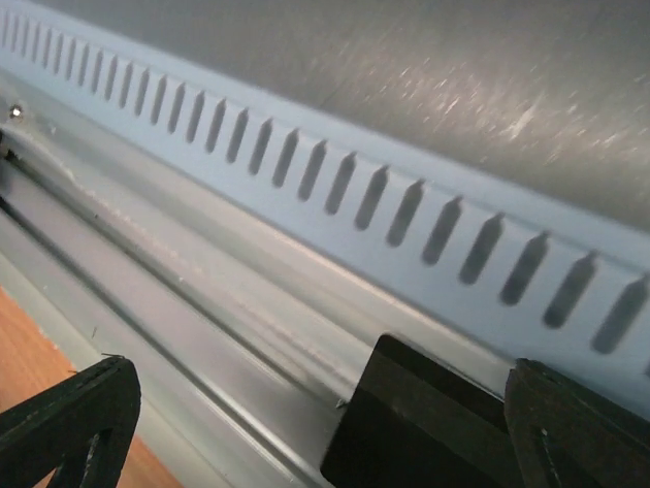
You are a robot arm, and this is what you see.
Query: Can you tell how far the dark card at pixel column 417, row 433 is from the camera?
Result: 0.114 metres
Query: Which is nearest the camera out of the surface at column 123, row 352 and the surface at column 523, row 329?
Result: The surface at column 523, row 329
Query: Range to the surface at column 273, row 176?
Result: 0.130 metres
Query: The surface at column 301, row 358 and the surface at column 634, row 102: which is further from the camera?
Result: The surface at column 301, row 358
